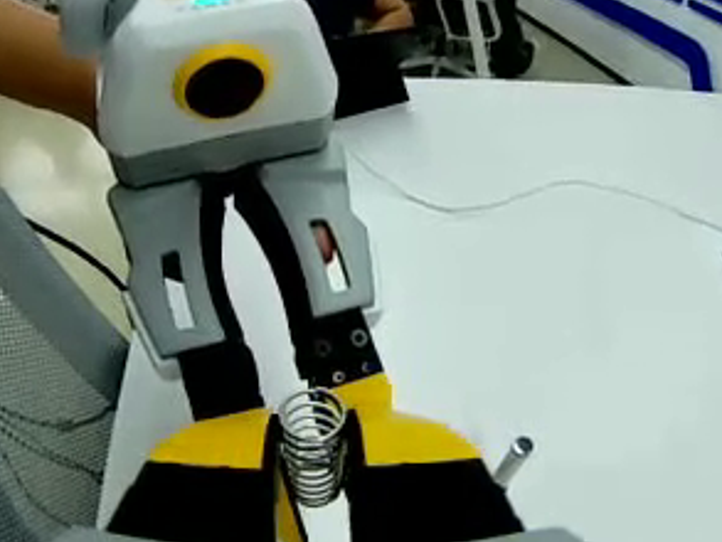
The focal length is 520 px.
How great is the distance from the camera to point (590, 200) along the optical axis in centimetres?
55.0

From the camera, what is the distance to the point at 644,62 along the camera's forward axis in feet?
8.903

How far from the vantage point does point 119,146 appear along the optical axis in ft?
0.466

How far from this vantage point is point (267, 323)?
392 millimetres

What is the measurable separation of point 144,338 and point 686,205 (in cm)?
62.3

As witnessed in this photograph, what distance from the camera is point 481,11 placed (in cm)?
222.9

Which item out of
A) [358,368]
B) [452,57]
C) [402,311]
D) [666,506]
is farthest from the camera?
[452,57]

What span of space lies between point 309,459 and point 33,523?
27.5 cm

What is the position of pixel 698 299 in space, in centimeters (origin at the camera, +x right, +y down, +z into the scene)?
(32.7, 4.4, 43.0)

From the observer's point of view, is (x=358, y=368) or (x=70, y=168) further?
(x=70, y=168)

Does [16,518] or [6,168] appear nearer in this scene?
[16,518]

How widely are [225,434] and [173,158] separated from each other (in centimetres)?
9.4

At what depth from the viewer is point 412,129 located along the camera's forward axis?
0.654 metres

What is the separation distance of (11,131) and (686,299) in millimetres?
2773

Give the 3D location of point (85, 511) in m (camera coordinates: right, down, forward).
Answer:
(-0.188, 0.184, 0.309)

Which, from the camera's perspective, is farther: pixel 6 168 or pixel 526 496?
pixel 6 168

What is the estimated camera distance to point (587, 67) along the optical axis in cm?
325.1

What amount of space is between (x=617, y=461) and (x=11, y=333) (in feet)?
1.333

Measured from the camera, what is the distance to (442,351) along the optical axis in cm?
38.4

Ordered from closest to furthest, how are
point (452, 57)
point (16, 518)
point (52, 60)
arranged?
point (52, 60)
point (16, 518)
point (452, 57)

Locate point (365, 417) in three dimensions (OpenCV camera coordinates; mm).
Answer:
(1, 33, 115)

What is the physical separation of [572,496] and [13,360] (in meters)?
0.364

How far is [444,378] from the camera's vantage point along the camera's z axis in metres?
0.365
